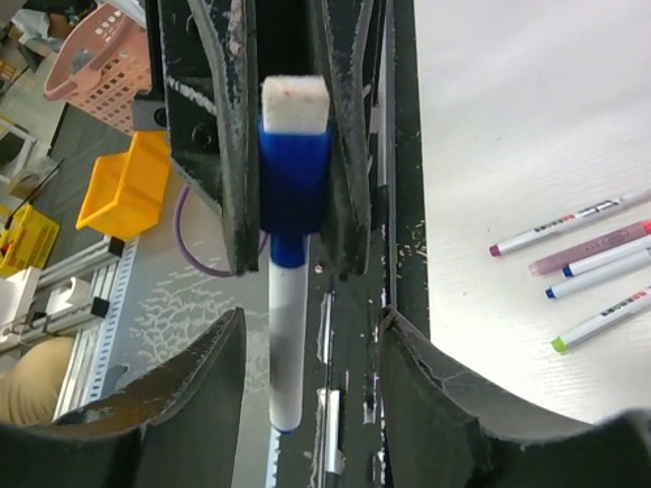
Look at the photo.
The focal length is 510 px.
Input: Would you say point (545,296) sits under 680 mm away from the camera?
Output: Yes.
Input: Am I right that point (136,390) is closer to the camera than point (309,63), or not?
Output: Yes.
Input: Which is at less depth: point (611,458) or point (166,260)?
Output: Point (611,458).
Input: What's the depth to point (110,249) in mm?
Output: 828 mm.
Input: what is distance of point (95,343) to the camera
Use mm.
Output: 770 mm.
